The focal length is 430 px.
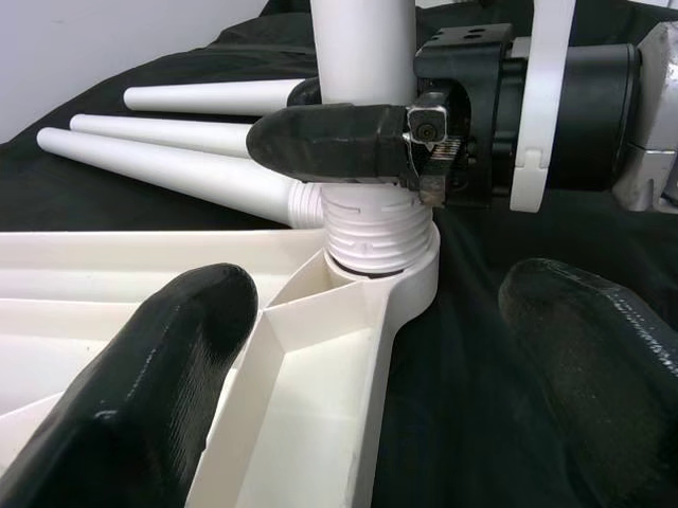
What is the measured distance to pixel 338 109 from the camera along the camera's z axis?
15.0 cm

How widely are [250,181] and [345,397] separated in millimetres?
151

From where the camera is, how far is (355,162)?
149 millimetres

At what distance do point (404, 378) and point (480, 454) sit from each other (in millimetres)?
50

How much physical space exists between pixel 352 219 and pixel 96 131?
361 millimetres

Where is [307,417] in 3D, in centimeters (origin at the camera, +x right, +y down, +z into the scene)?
(-1.6, 7.2, 18.6)

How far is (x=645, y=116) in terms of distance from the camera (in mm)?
128

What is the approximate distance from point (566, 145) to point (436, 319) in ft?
0.428

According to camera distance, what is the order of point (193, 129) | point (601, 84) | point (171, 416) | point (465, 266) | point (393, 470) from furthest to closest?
point (193, 129), point (465, 266), point (393, 470), point (601, 84), point (171, 416)

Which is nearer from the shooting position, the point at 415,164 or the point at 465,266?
the point at 415,164

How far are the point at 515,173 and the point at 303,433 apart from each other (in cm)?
13.3

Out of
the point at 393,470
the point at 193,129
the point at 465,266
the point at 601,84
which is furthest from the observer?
the point at 193,129

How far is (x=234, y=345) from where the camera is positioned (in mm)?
90

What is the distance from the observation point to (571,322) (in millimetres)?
75

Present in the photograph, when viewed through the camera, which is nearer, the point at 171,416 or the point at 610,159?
the point at 171,416

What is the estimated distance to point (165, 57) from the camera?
627mm

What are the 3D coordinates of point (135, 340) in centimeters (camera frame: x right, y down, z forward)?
(-3.2, 1.3, 6.4)

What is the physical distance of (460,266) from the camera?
0.272m

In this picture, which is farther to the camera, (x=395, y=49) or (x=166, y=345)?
(x=395, y=49)

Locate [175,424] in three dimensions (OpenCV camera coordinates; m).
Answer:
(-0.025, 0.025, 0.062)

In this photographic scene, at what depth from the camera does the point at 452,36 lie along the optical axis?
5.92 inches

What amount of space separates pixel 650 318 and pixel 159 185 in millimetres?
349

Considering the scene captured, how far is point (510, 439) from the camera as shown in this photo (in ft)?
0.624
